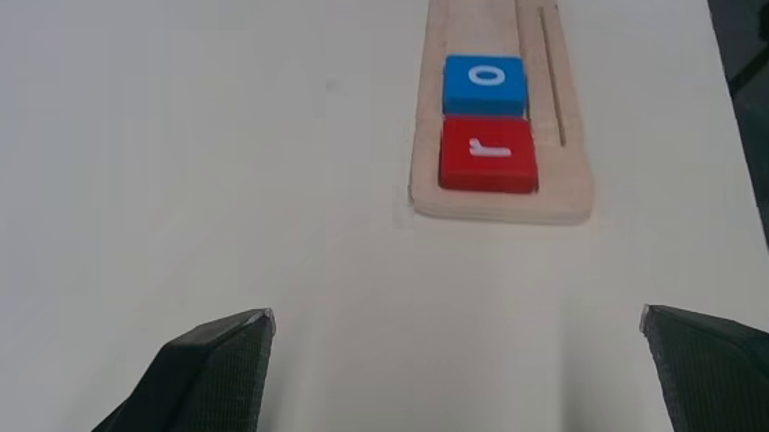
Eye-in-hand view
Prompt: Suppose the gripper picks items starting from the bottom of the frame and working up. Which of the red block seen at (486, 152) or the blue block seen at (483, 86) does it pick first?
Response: the red block

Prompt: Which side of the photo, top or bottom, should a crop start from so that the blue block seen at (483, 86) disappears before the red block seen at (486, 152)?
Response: top

